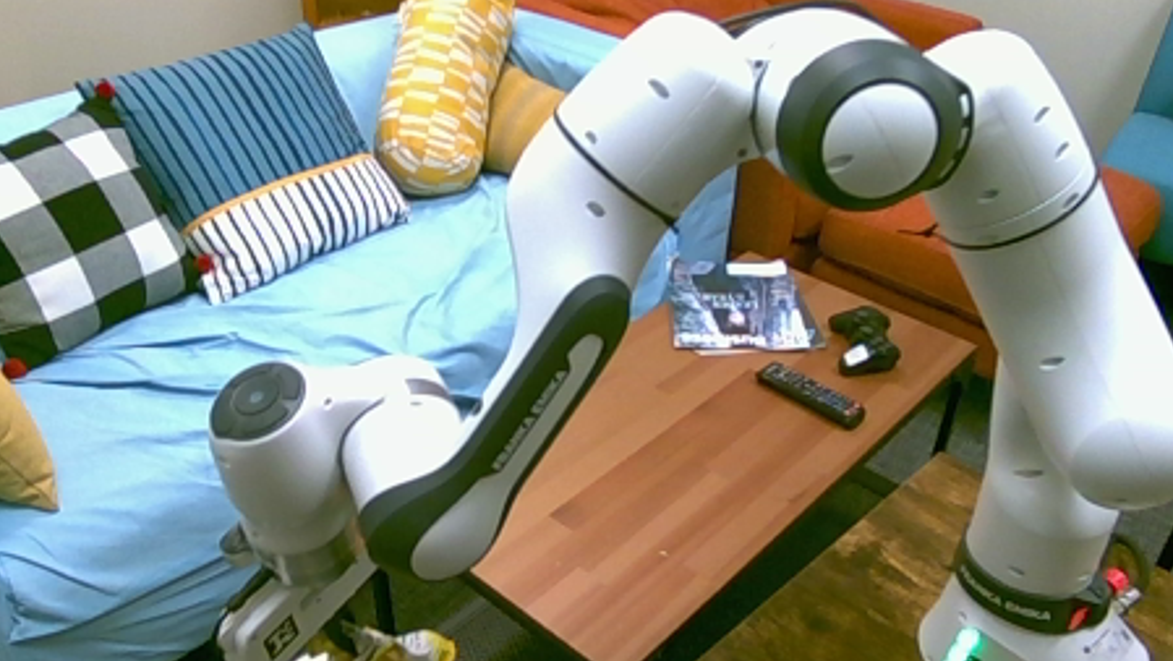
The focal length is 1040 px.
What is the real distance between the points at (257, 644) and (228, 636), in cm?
2.3
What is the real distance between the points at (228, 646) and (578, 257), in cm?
41.0
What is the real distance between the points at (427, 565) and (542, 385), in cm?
14.8
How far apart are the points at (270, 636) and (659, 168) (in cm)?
47.1
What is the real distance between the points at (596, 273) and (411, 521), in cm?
20.3
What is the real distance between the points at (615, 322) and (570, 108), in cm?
14.2
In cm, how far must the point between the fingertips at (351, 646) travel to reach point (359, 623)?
4.1
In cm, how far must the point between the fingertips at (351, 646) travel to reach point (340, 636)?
4.9
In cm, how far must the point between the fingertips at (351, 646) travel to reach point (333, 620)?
7.8
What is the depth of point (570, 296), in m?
0.66
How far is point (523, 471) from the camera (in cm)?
70.5
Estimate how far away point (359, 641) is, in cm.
94.5
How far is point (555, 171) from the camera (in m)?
0.67
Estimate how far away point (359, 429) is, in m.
0.74
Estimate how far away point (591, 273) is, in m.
0.66
